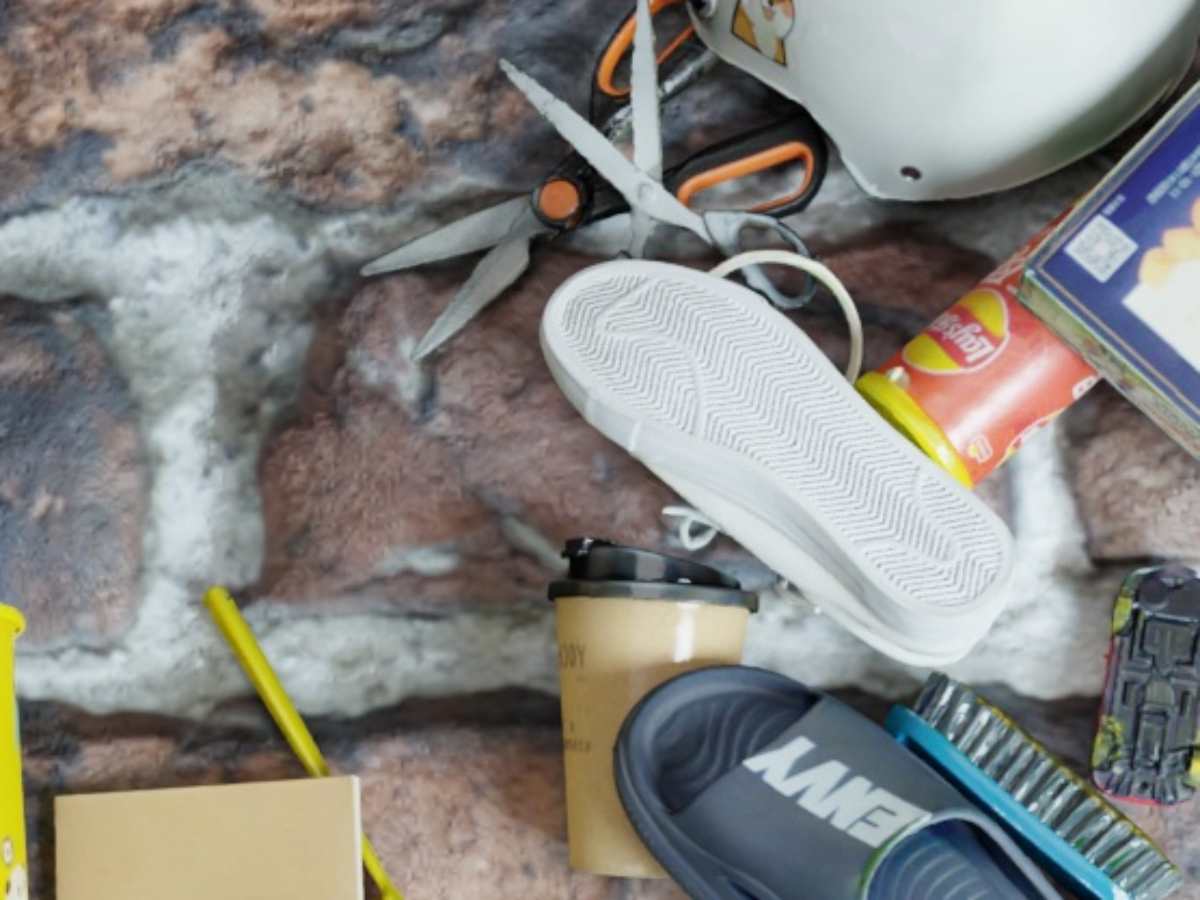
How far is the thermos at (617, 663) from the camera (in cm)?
86.3
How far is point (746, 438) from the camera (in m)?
0.829
